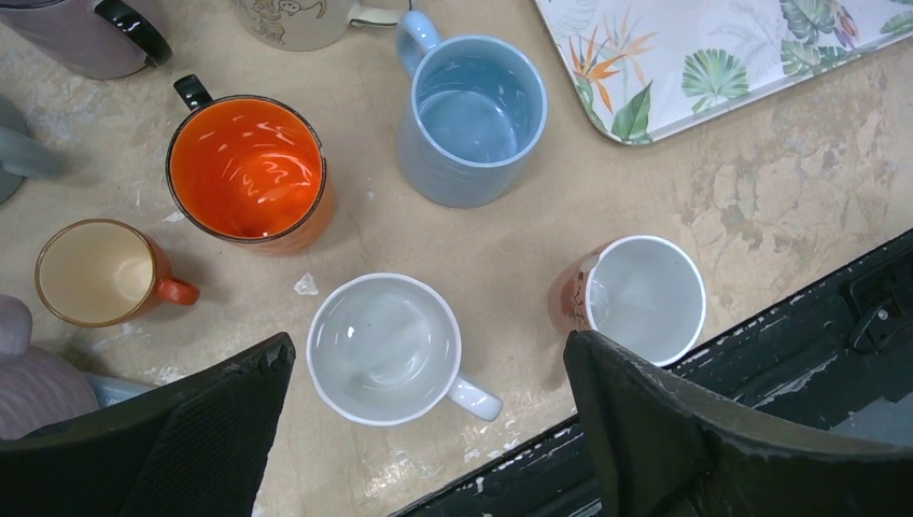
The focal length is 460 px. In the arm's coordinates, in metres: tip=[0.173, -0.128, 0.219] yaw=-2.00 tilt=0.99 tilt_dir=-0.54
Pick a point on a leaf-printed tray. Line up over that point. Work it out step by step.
Leaf-printed tray: pixel (670, 59)
Where the gripper would land: (406, 337)
Error right in the picture ≈ 0.232 m
Error up in the picture ≈ 0.248 m
Picture right, in the arm's axes = (cos(yaw), sin(yaw)) = (cos(-2.00), sin(-2.00)) = (-0.416, -0.909)
Picture up, in the arm's axes = (-sin(yaw), cos(yaw)) = (0.909, -0.416)
Move = error right × picture right + error up × picture up = 0.232 × (-0.416, -0.909) + 0.248 × (0.909, -0.416) = (0.129, -0.314) m
New position = tip + move = (0.173, -0.128) + (0.129, -0.314) = (0.302, -0.442) m
Distance to move = √(0.129² + (-0.314)²) = 0.339 m
Already lined up (within 0.02 m)? 0.339 ≥ 0.02, so no
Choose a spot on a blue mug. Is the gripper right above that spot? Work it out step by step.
Blue mug: pixel (477, 108)
Where the gripper would land: (406, 337)
Error right in the picture ≈ 0.052 m
Error up in the picture ≈ 0.183 m
Picture right, in the arm's axes = (cos(yaw), sin(yaw)) = (cos(-2.00), sin(-2.00)) = (-0.416, -0.909)
Picture up, in the arm's axes = (-sin(yaw), cos(yaw)) = (0.909, -0.416)
Move = error right × picture right + error up × picture up = 0.052 × (-0.416, -0.909) + 0.183 × (0.909, -0.416) = (0.145, -0.123) m
New position = tip + move = (0.173, -0.128) + (0.145, -0.123) = (0.318, -0.251) m
Distance to move = √(0.145² + (-0.123)²) = 0.190 m
Lined up (within 0.02 m)? 0.190 ≥ 0.02, so no
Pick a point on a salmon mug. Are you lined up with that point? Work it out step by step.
Salmon mug: pixel (102, 268)
Where the gripper would land: (406, 337)
Error right in the picture ≈ -0.187 m
Error up in the picture ≈ 0.040 m
Picture right, in the arm's axes = (cos(yaw), sin(yaw)) = (cos(-2.00), sin(-2.00)) = (-0.416, -0.909)
Picture up, in the arm's axes = (-sin(yaw), cos(yaw)) = (0.909, -0.416)
Move = error right × picture right + error up × picture up = -0.187 × (-0.416, -0.909) + 0.040 × (0.909, -0.416) = (0.114, 0.153) m
New position = tip + move = (0.173, -0.128) + (0.114, 0.153) = (0.287, 0.025) m
Distance to move = √(0.114² + 0.153²) = 0.191 m
Lined up (within 0.02 m)? 0.191 ≥ 0.02, so no
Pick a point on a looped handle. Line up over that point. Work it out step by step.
Looped handle: pixel (417, 32)
Where the gripper would land: (406, 337)
Error right in the picture ≈ -0.002 m
Error up in the picture ≈ 0.198 m
Picture right, in the arm's axes = (cos(yaw), sin(yaw)) = (cos(-2.00), sin(-2.00)) = (-0.416, -0.909)
Picture up, in the arm's axes = (-sin(yaw), cos(yaw)) = (0.909, -0.416)
Move = error right × picture right + error up × picture up = -0.002 × (-0.416, -0.909) + 0.198 × (0.909, -0.416) = (0.181, -0.081) m
New position = tip + move = (0.173, -0.128) + (0.181, -0.081) = (0.354, -0.209) m
Distance to move = √(0.181² + (-0.081)²) = 0.198 m
Already lined up (within 0.02 m)? 0.198 ≥ 0.02, so no
